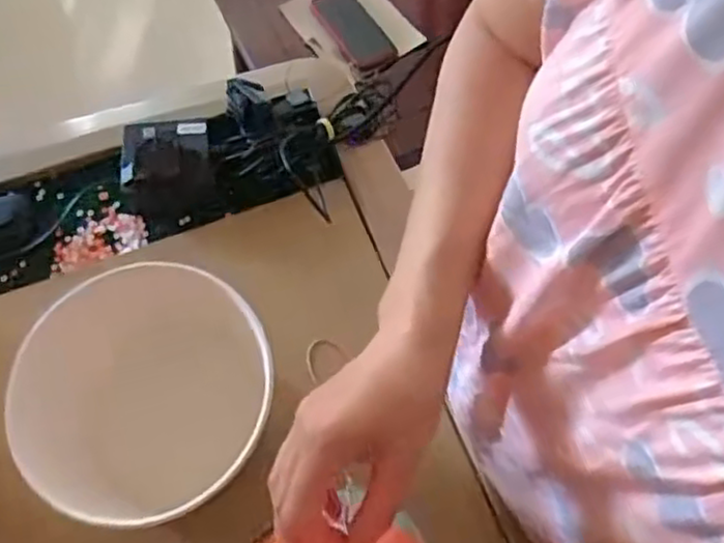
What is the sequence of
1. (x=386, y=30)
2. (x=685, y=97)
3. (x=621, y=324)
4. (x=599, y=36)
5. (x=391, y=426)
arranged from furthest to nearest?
(x=386, y=30), (x=391, y=426), (x=621, y=324), (x=599, y=36), (x=685, y=97)

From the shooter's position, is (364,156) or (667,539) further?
(364,156)

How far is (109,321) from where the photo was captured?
619 millimetres

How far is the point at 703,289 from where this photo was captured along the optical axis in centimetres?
27.2

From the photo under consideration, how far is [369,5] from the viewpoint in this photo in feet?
3.788

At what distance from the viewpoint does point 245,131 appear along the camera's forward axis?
63.9 cm

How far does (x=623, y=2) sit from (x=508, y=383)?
0.243m

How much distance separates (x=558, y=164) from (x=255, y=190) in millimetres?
397

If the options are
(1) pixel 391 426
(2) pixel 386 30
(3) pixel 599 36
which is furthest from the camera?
(2) pixel 386 30

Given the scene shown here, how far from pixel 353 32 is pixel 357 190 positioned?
53.7 centimetres

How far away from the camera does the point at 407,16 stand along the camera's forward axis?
1.145 metres

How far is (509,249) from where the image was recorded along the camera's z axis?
0.383 m

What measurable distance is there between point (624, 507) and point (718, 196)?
0.174 meters

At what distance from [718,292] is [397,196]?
462 mm

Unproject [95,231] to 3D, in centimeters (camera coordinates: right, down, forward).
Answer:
(-24.2, -3.8, 65.8)

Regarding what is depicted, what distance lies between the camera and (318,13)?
3.731 ft

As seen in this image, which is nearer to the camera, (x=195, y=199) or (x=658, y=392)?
(x=658, y=392)

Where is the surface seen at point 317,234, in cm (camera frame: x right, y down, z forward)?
(-4.2, -3.6, 68.2)

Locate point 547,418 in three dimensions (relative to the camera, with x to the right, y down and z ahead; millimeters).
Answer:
(104, 80, 418)

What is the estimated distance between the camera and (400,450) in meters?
0.392

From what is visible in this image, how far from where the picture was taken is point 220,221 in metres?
0.661

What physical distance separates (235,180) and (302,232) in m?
0.080

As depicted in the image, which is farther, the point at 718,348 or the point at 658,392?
the point at 658,392
